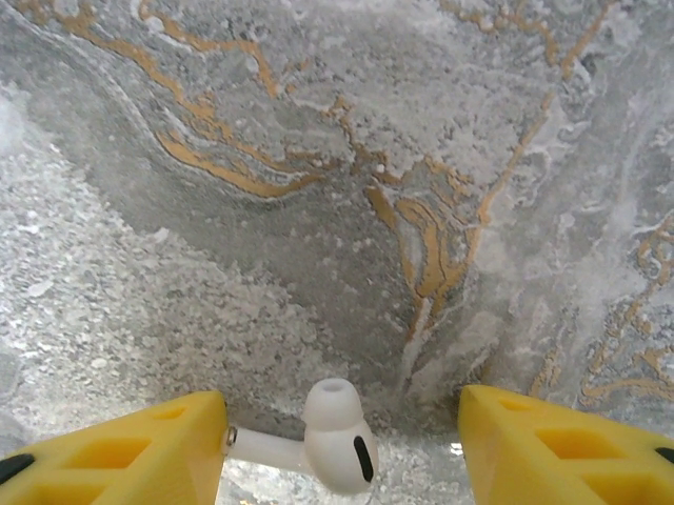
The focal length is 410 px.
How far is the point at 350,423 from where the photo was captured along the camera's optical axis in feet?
0.275

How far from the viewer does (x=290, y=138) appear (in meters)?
0.085

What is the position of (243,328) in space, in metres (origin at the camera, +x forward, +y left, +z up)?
(0.091, 0.021, -0.017)

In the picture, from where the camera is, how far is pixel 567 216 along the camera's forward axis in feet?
0.289

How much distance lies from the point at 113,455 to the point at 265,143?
65mm

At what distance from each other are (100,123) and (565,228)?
0.329 ft

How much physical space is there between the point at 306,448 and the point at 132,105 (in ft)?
0.261

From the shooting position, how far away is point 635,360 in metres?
0.094

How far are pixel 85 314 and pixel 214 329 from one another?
28mm

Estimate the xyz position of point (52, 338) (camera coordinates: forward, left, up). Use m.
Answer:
(0.091, 0.064, -0.019)

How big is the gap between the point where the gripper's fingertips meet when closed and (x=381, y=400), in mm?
9

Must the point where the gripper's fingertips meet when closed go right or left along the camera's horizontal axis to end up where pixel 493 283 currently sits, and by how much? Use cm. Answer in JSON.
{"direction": "right", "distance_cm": 3.3}

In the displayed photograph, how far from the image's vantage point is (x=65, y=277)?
8.8 cm

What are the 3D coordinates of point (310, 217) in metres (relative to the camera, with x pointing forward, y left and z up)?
(0.087, 0.006, 0.008)

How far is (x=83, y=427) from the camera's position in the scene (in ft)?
0.309

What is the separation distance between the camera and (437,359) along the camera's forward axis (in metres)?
0.093

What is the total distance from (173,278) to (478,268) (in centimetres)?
6.6

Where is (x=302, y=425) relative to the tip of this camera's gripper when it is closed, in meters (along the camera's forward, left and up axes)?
(0.002, 0.009, -0.005)

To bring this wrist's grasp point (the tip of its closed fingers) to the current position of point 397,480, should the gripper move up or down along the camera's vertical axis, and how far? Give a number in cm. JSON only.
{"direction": "down", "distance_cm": 1.9}

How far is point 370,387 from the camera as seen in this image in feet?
0.307

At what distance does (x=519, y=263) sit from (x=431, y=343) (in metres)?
0.026

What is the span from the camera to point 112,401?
93mm
